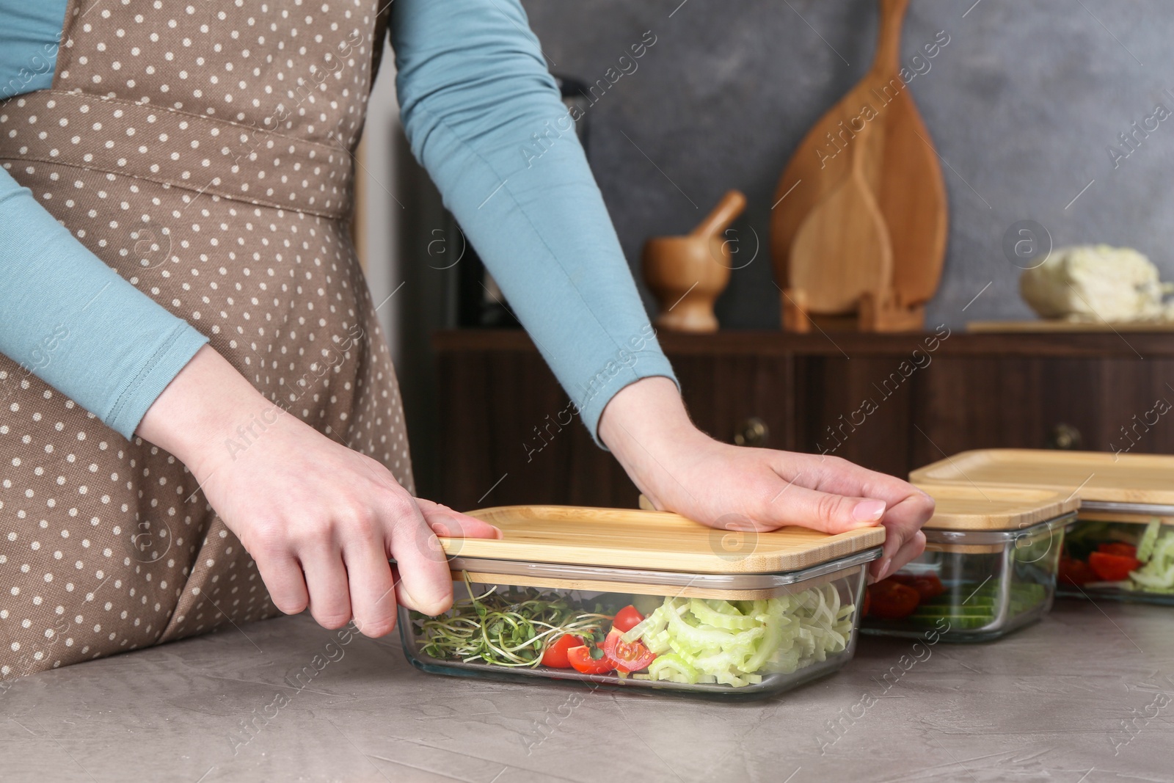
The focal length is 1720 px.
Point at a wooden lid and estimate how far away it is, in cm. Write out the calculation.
Location: (651, 541)
Endpoints: (440, 541), (877, 545)
Apparent size = sqrt((877 - 440)^2 + (545 - 541)^2) = 437 px
Actual size ≈ 21.0 cm
Depth = focal length * actual size / apparent size = 1720 * 21.0 / 437 = 82.7 cm
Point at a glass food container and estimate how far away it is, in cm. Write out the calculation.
Location: (646, 601)
Endpoints: (399, 612), (857, 601)
Apparent size = sqrt((857 - 399)^2 + (612 - 601)^2) = 458 px
Actual size ≈ 21.2 cm
Depth = focal length * actual size / apparent size = 1720 * 21.2 / 458 = 79.6 cm
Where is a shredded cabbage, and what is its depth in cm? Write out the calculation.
Location: (742, 636)
Endpoints: (625, 639), (850, 624)
Apparent size = sqrt((850 - 625)^2 + (639 - 624)^2) = 225 px
Actual size ≈ 10.3 cm
Depth = focal length * actual size / apparent size = 1720 * 10.3 / 225 = 78.7 cm
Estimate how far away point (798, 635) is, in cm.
79.9
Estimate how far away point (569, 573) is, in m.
0.783
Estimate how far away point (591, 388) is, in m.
1.021
